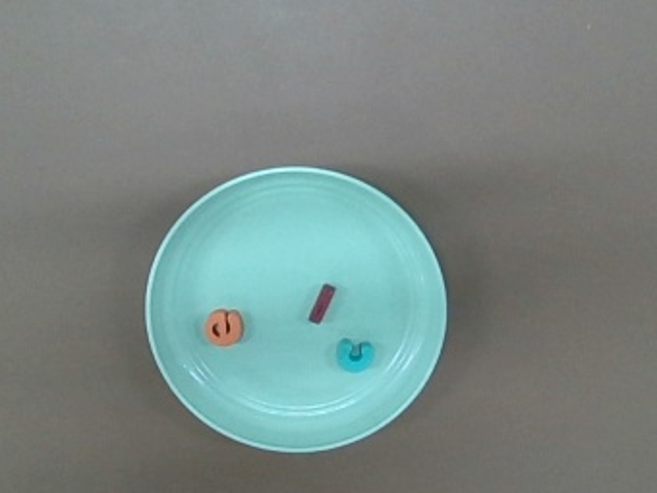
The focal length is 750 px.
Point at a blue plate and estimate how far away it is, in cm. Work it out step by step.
Location: (259, 244)
Opposite edges: (145, 310), (445, 310)
Apparent size = 445 - 145 = 300 px
Real size: about 19.7 cm
Depth = focal length * real size / apparent size = 750 * 19.7 / 300 = 49.2 cm
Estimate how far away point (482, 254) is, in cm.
51.3
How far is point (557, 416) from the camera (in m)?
0.542
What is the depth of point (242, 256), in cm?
50.4
